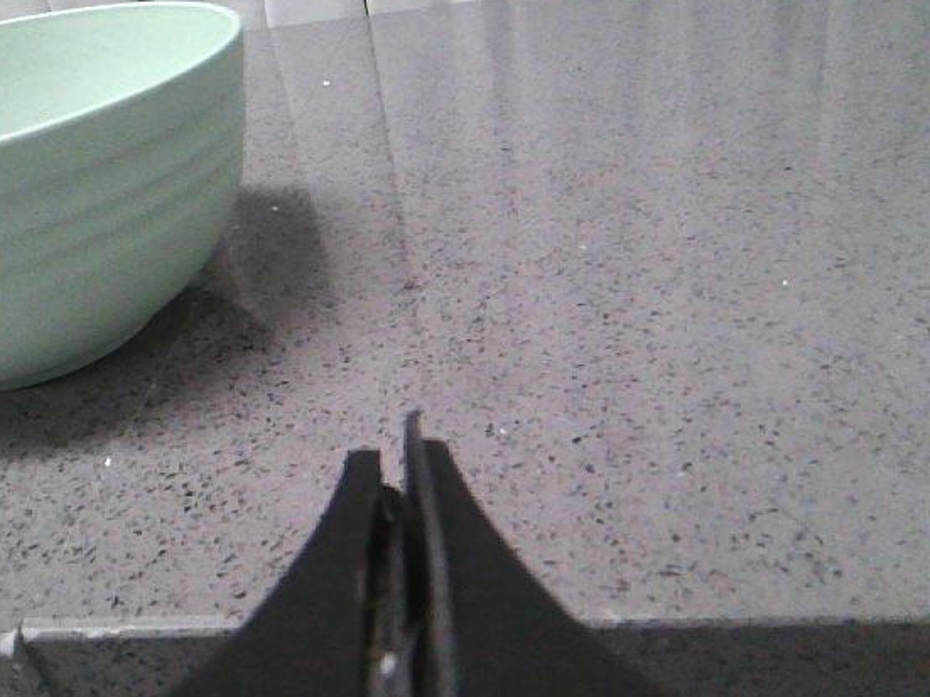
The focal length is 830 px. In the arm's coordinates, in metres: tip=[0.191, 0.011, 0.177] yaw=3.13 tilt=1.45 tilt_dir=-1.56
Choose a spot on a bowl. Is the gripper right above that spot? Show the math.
Bowl: pixel (46, 159)
Going straight down, the gripper lands: below the image
Gap right in the image: about -0.084 m
Gap up in the image: about 0.111 m
Image right, in the arm's axes = (cos(yaw), sin(yaw)) = (cos(3.13), sin(3.13)) = (-1.000, 0.012)
Image up, in the arm's axes = (-sin(yaw), cos(yaw)) = (-0.012, -1.000)
Move = gap right * image right + gap up * image up = -0.084 * (-1.000, 0.012) + 0.111 * (-0.012, -1.000) = (0.083, -0.112) m
Target = tip + move = (0.191, 0.011) + (0.083, -0.112) = (0.274, -0.101) m
Distance to move = sqrt(0.083^2 + (-0.112)^2) = 0.139 m
Lined up (within 0.02 m)? 0.139 >= 0.02, so no
